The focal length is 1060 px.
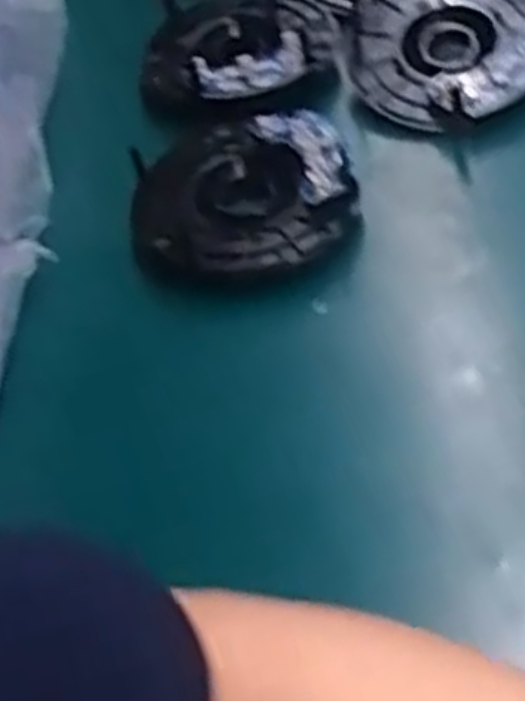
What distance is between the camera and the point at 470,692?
10.10 inches

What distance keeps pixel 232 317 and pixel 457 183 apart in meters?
0.133

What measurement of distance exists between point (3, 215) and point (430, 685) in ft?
1.034

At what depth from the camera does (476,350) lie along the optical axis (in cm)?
43.3

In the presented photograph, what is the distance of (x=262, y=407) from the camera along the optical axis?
422 mm

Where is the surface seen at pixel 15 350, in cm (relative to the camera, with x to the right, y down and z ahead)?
(-10.3, 0.0, 45.0)

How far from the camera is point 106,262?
1.566 ft

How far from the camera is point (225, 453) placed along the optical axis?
0.418 metres

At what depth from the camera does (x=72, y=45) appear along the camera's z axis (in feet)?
1.884

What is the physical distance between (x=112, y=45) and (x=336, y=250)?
0.677ft

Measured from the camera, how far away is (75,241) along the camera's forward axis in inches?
19.28

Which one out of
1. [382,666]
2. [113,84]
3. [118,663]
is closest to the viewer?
[382,666]

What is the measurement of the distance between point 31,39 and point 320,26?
15.2 cm

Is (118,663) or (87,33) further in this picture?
(87,33)

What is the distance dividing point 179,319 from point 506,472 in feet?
0.493

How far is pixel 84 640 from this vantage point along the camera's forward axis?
298mm

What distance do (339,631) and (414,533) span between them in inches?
4.73

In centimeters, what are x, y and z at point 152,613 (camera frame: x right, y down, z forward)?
(-3.0, 7.2, 29.8)

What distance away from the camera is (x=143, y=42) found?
57.6 cm

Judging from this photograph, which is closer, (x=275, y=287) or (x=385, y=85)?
(x=275, y=287)

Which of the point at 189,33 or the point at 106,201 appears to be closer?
the point at 106,201

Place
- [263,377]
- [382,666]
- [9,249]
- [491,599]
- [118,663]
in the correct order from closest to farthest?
1. [382,666]
2. [118,663]
3. [491,599]
4. [263,377]
5. [9,249]

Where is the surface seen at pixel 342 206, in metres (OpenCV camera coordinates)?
(0.035, -0.063, 0.462)
